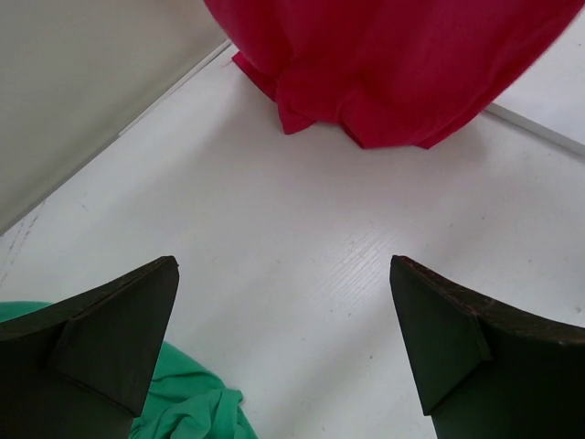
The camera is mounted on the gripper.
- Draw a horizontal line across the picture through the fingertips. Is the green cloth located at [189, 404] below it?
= yes
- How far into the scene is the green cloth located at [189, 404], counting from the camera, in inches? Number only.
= 13.7
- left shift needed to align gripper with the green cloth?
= yes
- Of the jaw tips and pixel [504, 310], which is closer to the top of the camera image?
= the jaw tips
